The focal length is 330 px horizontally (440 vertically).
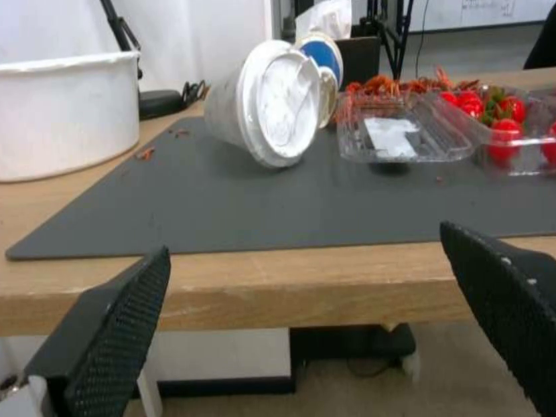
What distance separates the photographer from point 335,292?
0.173 m

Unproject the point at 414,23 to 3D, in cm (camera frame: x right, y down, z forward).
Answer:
(100.8, -102.2, 240.8)

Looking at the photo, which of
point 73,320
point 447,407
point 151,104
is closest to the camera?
point 73,320

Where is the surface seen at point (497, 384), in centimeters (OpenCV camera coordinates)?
(72.5, 43.7, 106.3)

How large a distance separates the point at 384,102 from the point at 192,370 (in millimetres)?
951

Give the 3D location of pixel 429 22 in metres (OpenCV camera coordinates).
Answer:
(1.111, -1.029, 2.405)

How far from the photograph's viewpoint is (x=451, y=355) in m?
1.167

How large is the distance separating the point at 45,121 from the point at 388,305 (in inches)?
14.61

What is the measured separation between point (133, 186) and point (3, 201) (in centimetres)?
13.9

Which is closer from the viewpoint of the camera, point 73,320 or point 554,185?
point 73,320

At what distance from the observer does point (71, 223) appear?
26.5cm

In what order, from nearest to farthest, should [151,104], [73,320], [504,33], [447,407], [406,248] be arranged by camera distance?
[73,320] < [406,248] < [151,104] < [447,407] < [504,33]

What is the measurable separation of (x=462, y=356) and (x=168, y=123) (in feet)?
3.813

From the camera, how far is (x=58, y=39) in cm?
78.0

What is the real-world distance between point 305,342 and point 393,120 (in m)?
0.939

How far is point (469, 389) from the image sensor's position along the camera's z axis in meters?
1.056

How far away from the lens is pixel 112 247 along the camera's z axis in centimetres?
22.5

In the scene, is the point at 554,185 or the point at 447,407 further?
the point at 447,407

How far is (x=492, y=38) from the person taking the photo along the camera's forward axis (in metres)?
2.586

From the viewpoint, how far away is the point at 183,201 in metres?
0.278

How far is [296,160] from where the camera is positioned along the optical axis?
0.316 metres

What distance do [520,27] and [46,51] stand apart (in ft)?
9.750

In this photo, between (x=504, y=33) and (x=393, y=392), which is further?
(x=504, y=33)
